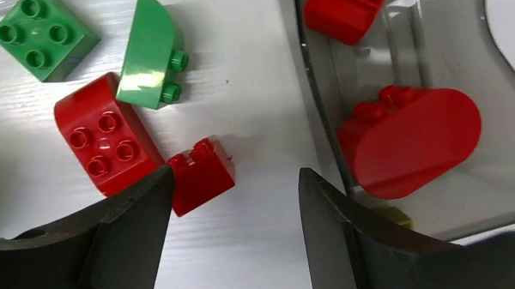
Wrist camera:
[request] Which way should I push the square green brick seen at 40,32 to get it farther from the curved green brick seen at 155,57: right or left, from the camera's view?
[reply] left
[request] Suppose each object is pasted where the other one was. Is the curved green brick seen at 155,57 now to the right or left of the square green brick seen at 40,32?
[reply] left
